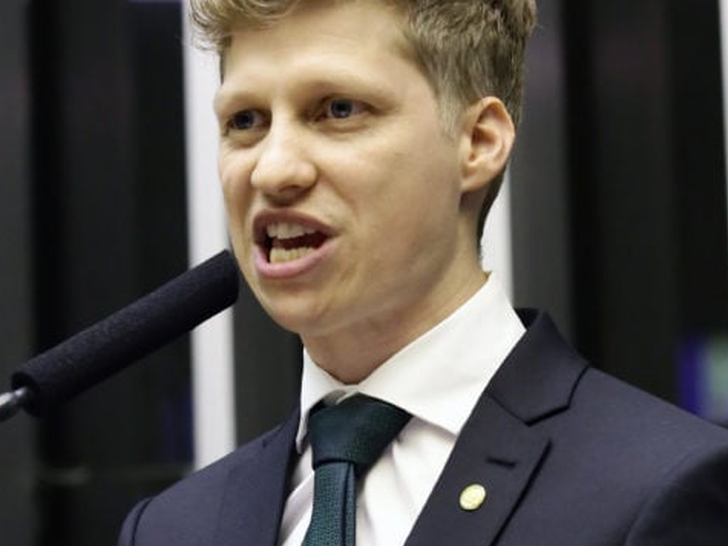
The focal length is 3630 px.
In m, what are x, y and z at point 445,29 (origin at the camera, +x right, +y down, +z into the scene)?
(0.07, -0.21, 3.18)

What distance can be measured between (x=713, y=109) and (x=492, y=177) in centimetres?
390

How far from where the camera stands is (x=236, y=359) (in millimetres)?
7447

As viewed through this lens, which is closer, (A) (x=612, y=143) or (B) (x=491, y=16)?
(B) (x=491, y=16)

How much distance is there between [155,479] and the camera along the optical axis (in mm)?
7680

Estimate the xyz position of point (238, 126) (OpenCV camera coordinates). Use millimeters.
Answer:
(-113, -132, 3262)

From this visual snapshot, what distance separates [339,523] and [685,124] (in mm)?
4187

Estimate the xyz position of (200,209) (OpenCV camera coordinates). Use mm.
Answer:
(-341, -132, 7546)

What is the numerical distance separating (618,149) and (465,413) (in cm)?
415

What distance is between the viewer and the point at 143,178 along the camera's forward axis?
771 cm

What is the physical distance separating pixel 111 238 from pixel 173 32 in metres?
0.46

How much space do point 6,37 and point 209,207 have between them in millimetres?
552

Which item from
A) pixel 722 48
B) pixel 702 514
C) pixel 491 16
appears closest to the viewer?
pixel 702 514

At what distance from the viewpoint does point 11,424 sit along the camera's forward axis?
745 cm

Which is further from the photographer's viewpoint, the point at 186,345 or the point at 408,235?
the point at 186,345

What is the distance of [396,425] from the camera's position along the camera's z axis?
3185mm

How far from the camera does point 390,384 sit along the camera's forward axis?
126 inches

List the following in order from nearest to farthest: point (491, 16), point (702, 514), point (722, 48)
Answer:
point (702, 514), point (491, 16), point (722, 48)

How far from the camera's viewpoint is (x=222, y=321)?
7.45m

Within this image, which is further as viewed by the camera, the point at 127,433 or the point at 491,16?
the point at 127,433

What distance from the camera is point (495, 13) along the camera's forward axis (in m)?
3.30

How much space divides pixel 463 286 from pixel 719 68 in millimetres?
3962

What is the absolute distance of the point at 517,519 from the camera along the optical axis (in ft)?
9.69
